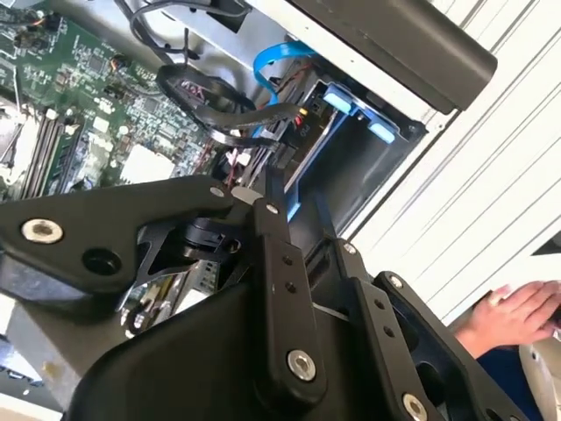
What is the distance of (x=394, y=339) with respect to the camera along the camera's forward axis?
0.082m

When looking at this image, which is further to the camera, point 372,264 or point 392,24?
point 372,264

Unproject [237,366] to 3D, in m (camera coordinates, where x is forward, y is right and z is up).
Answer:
(0.068, -0.008, -0.031)

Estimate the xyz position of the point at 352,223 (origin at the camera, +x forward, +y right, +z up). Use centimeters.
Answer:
(22.7, 4.8, -0.9)

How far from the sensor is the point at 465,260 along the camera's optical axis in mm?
435

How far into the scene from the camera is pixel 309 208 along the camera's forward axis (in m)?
0.149

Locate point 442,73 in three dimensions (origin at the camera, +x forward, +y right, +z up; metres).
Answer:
(0.178, 0.084, 0.070)

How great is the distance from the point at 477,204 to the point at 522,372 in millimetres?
620

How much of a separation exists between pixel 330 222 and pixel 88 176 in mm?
332

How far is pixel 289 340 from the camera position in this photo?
0.069 meters

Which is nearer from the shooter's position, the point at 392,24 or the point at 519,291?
the point at 392,24

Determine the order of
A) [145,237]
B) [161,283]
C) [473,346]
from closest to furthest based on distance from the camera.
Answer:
[145,237]
[161,283]
[473,346]

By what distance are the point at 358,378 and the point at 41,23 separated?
38.0cm

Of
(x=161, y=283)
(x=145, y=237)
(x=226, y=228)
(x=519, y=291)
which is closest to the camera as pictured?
(x=145, y=237)

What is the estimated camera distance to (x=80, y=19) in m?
0.317

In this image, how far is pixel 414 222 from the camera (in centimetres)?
41.3

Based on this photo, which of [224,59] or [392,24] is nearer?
[392,24]

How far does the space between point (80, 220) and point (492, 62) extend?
0.201m

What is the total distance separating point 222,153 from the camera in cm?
32.6

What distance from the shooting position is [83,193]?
3.22 inches

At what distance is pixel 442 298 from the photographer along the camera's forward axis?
0.465 meters

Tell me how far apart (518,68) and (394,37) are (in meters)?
0.239

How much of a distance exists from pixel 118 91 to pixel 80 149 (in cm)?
7.9
